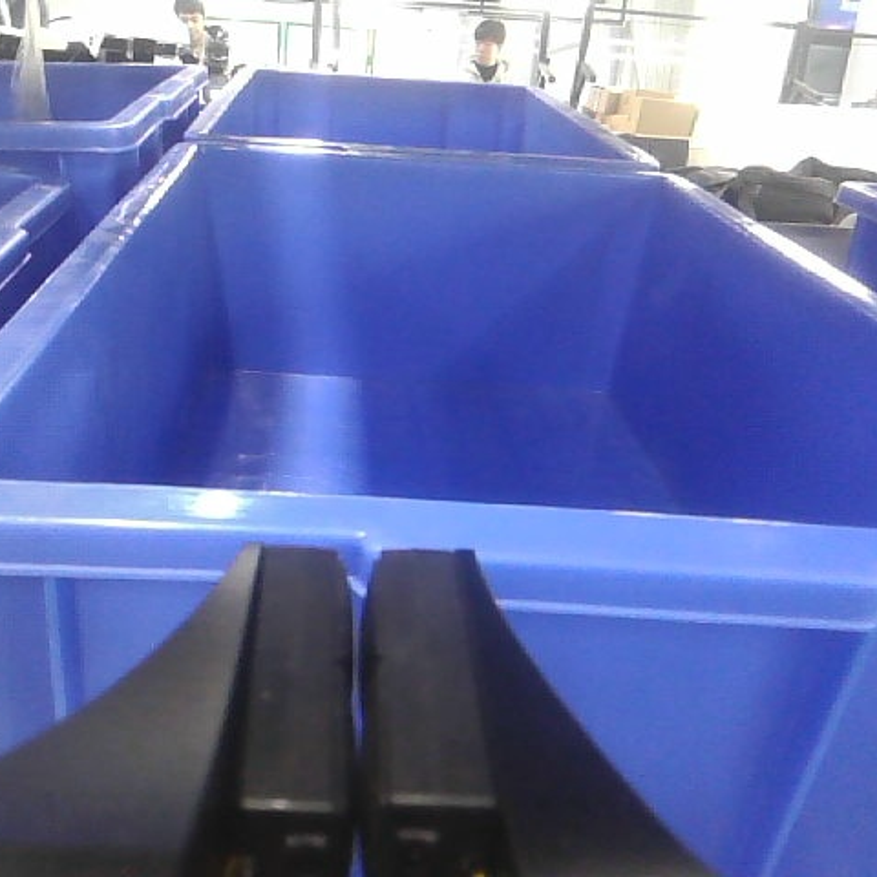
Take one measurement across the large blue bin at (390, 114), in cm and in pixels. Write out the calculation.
Actual size ~ 34.8 cm
Opposite edges: (210, 103), (601, 127)
Apparent size = sqrt((601 - 210)**2 + (127 - 103)**2) = 392 px
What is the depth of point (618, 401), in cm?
65.8
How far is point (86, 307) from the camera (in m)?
0.35
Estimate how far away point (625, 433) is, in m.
0.63
